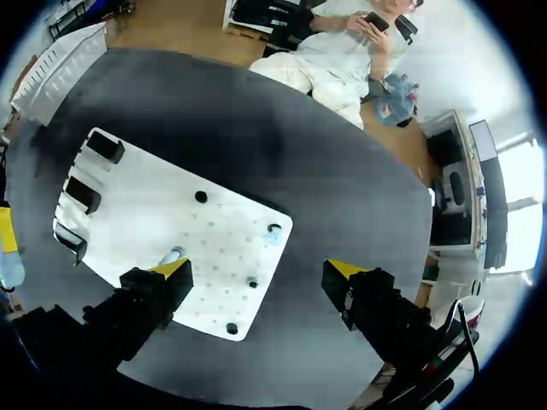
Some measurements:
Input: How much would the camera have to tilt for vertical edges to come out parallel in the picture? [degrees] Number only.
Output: 71
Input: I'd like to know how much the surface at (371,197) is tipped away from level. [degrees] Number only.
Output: 0
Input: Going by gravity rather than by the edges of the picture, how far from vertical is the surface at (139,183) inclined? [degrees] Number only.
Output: 90
